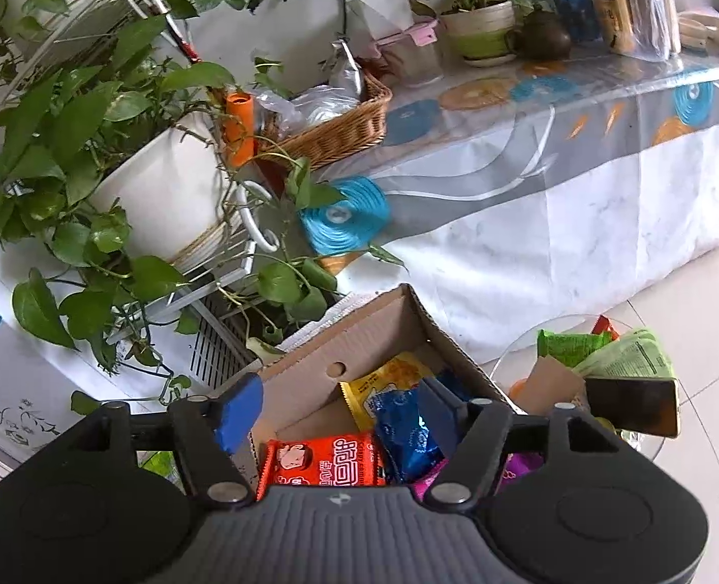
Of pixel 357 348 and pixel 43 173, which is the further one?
pixel 357 348

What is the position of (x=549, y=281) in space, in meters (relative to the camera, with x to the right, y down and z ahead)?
(0.301, -0.017, 0.546)

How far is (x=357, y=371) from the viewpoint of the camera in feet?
1.211

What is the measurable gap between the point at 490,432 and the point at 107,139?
401 mm

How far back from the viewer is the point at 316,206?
0.418 metres

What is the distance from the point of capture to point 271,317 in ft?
1.438

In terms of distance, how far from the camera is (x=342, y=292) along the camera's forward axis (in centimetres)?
48.8

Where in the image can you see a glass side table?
(523,359)

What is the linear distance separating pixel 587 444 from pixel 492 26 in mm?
645

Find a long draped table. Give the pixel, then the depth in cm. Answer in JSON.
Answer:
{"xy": [554, 151], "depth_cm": 40.4}

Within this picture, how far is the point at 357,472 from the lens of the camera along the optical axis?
26.2 centimetres

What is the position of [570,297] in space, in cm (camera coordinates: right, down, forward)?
(36.1, 0.9, 57.5)

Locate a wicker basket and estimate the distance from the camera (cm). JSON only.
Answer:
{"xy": [341, 125], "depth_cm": 43.0}

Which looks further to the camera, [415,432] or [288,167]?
[288,167]

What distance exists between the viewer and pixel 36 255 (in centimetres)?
37.5

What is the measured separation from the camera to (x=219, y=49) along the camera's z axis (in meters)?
0.555

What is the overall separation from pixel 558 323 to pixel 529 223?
222mm

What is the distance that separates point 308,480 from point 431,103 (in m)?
0.512

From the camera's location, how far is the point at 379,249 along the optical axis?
47.2cm

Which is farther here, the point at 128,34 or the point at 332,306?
the point at 332,306
